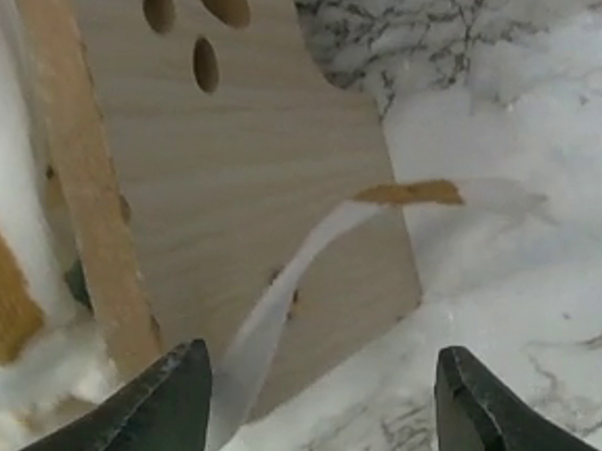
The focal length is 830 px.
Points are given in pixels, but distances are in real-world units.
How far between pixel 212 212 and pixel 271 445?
0.549 feet

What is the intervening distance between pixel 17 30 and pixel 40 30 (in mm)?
23

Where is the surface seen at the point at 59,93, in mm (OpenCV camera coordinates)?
(-43, -24, 152)

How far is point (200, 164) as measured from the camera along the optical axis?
17.5 cm

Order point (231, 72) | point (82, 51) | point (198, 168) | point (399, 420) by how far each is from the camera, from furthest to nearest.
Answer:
point (399, 420) → point (231, 72) → point (198, 168) → point (82, 51)

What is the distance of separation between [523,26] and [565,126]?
0.114ft

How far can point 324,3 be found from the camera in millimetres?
287

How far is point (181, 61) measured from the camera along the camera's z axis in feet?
0.581

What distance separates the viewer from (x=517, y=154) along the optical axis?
265 millimetres

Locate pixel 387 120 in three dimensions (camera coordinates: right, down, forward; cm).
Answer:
(3.0, -3.6, 28.3)

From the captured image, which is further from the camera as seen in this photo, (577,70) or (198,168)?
(577,70)

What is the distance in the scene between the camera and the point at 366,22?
0.924 ft

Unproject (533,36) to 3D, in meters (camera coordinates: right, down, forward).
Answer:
(0.074, -0.060, 0.259)

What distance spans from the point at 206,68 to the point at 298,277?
0.172 ft

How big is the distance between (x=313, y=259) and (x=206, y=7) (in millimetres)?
69

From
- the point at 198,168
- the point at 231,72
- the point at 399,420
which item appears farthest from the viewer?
the point at 399,420

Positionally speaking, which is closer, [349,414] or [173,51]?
[173,51]

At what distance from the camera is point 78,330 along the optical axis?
6.88 inches

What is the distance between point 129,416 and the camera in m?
0.108

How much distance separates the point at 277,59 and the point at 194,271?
7.9cm

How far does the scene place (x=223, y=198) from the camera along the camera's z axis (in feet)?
0.593

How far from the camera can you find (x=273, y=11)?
0.225m
